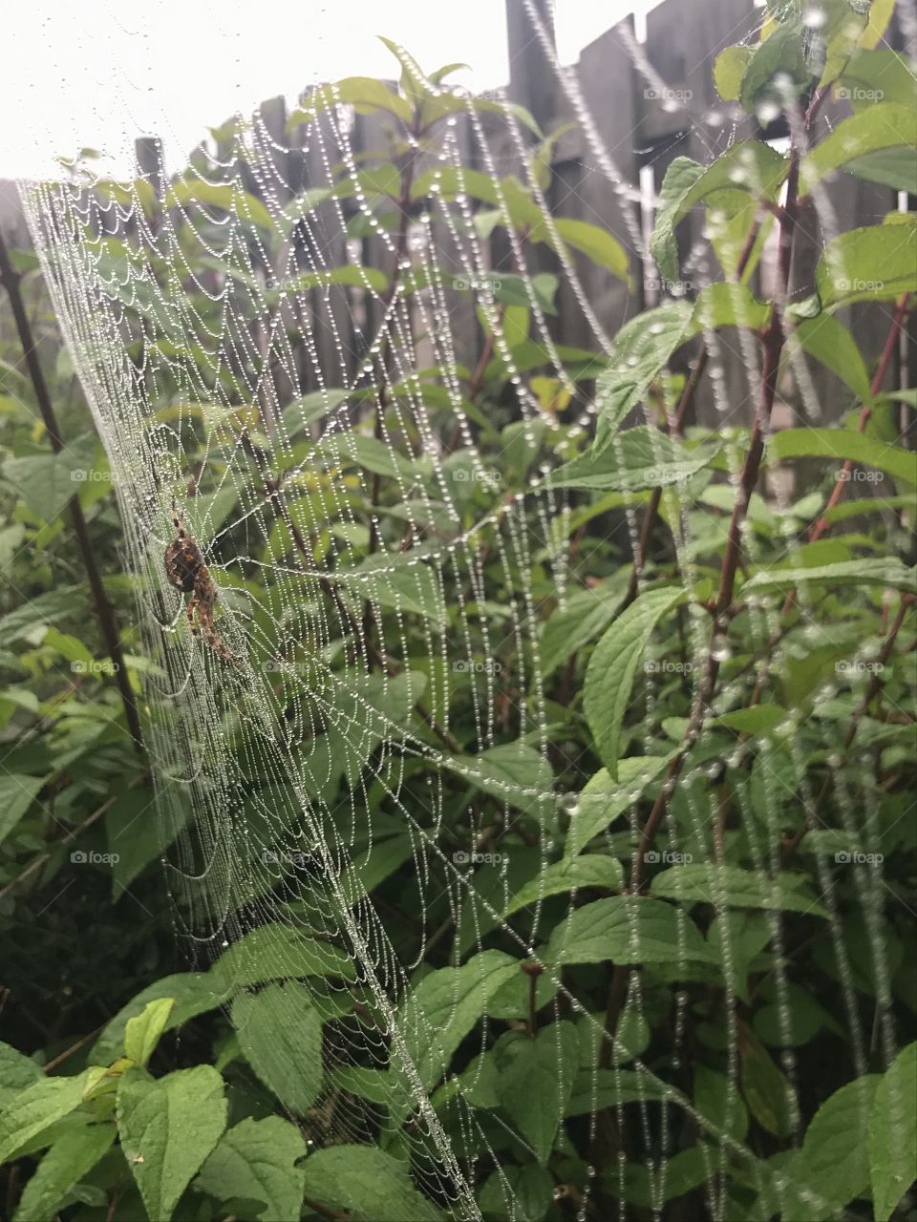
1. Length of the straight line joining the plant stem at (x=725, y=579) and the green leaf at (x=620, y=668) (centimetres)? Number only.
6.3
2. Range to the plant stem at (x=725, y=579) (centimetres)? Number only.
57.4
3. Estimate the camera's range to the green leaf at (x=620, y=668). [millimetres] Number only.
562
